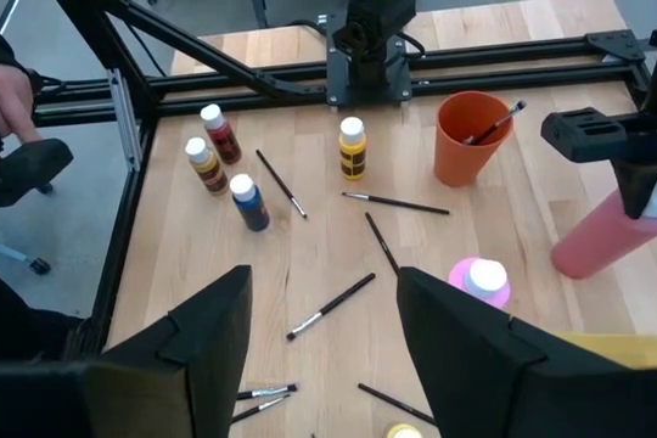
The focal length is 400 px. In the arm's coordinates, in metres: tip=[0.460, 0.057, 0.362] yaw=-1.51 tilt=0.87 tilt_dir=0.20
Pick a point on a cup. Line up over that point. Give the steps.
Cup: at (471, 110)
Spot straight below the gripper: (359, 395)
Offset right in the picture ~ 0.160 m
Offset up in the picture ~ 0.305 m
Picture right, in the arm's axes = (cos(yaw), sin(yaw)) = (cos(-1.51), sin(-1.51)) = (0.061, -0.998)
Picture up, in the arm's axes = (-sin(yaw), cos(yaw)) = (0.998, 0.061)
Move = offset right * picture right + offset up * picture up = 0.160 * (0.061, -0.998) + 0.305 * (0.998, 0.061) = (0.314, -0.141) m
Goal = tip + move = (0.460, 0.057) + (0.314, -0.141) = (0.774, -0.084) m
Distance to move = sqrt(0.314**2 + (-0.141)**2) = 0.344 m
Lined up before moving (within 0.02 m)? 0.344 >= 0.02, so no
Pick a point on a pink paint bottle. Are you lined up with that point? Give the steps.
Pink paint bottle: at (608, 235)
Spot straight below the gripper: (359, 395)
Offset right in the picture ~ 0.243 m
Offset up in the picture ~ 0.124 m
Picture right, in the arm's axes = (cos(yaw), sin(yaw)) = (cos(-1.51), sin(-1.51)) = (0.061, -0.998)
Picture up, in the arm's axes = (-sin(yaw), cos(yaw)) = (0.998, 0.061)
Move = offset right * picture right + offset up * picture up = 0.243 * (0.061, -0.998) + 0.124 * (0.998, 0.061) = (0.139, -0.235) m
Goal = tip + move = (0.460, 0.057) + (0.139, -0.235) = (0.599, -0.178) m
Distance to move = sqrt(0.139**2 + (-0.235)**2) = 0.273 m
Lined up (within 0.02 m)? 0.273 >= 0.02, so no
